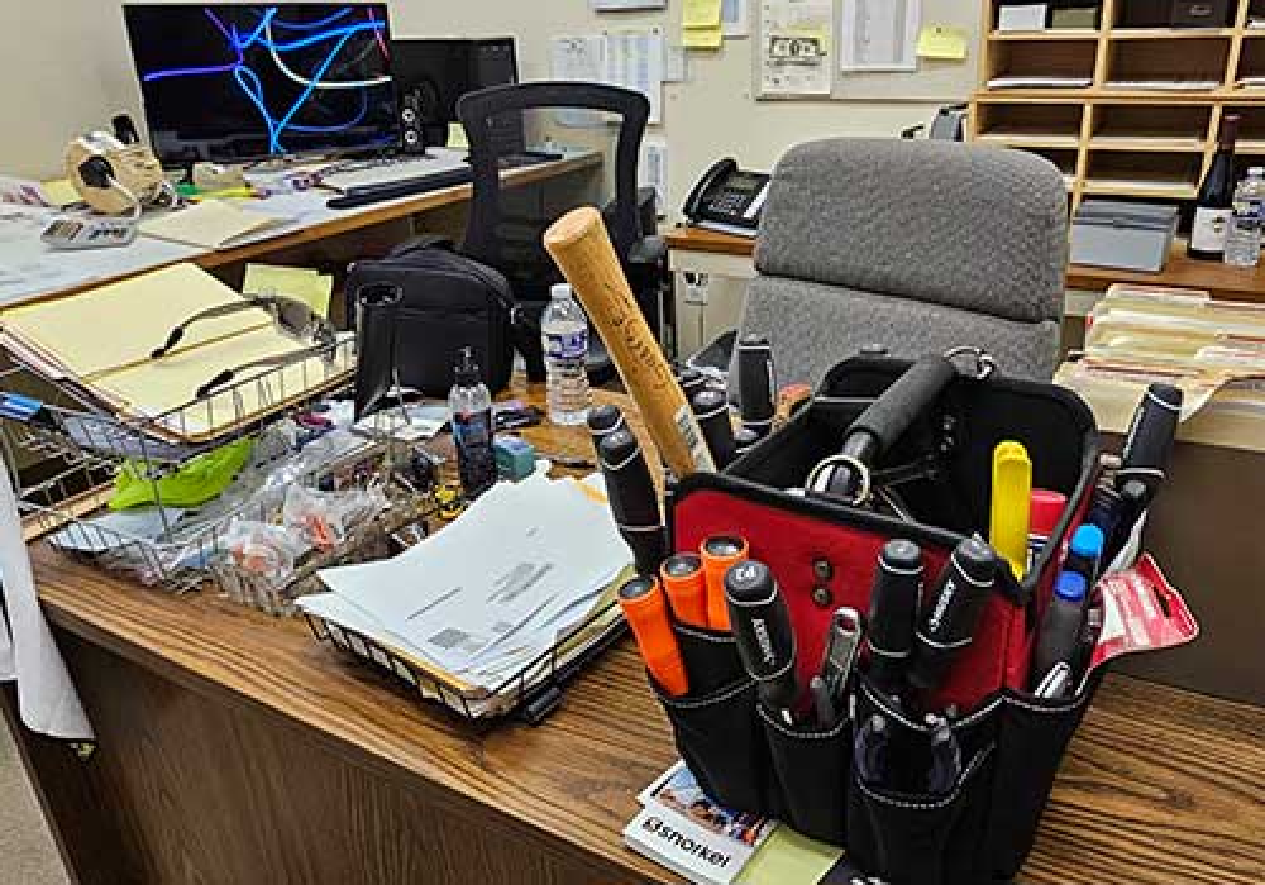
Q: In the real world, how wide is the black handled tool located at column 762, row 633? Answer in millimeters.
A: Maybe 39 mm.
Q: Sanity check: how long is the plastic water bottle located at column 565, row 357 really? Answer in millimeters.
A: Roughly 168 mm at its longest.
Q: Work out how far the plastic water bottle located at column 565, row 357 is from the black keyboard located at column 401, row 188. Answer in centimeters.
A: I get 172.6 cm.
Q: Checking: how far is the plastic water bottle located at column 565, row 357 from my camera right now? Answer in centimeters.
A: Depth: 176.4 cm.
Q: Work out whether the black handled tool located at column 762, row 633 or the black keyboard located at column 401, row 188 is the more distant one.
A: The black keyboard is more distant.
